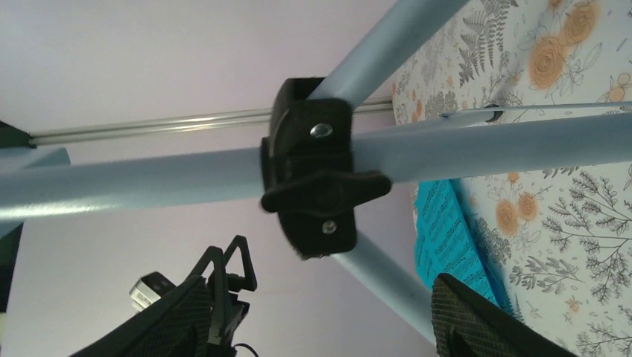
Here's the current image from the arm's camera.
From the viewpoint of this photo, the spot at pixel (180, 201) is 5 in away.
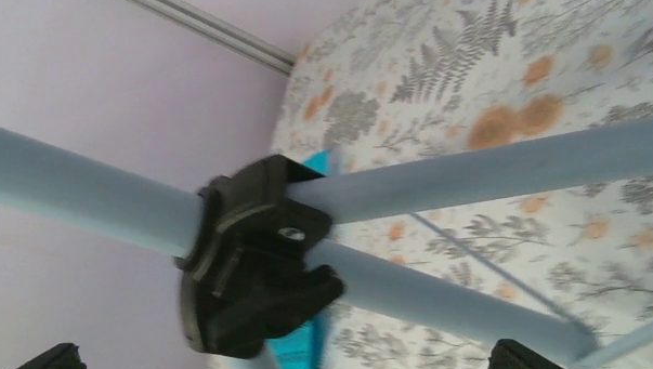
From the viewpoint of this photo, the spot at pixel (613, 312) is 10 in away.
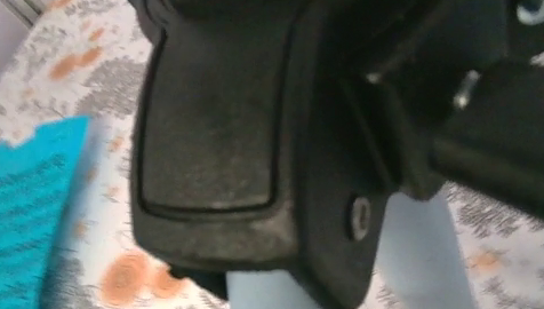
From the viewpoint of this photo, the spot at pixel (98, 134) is 18 in away.
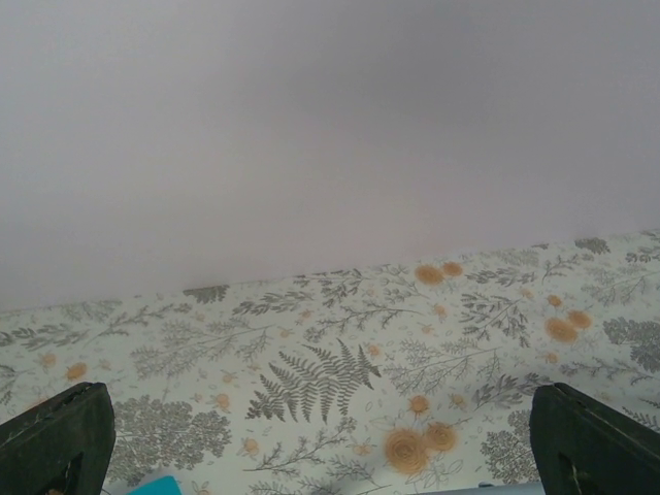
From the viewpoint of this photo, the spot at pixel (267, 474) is 16 in away.
